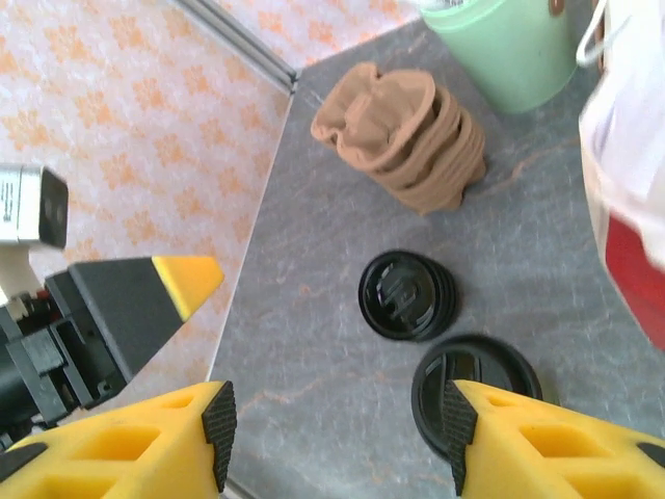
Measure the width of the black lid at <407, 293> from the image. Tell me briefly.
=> Somewhere near 96 mm.
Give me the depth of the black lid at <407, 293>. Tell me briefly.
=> Roughly 407 mm from the viewpoint.
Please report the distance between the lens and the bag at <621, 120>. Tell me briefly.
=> It's roughly 129 mm from the lens.
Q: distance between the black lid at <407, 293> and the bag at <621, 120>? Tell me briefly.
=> Around 292 mm.
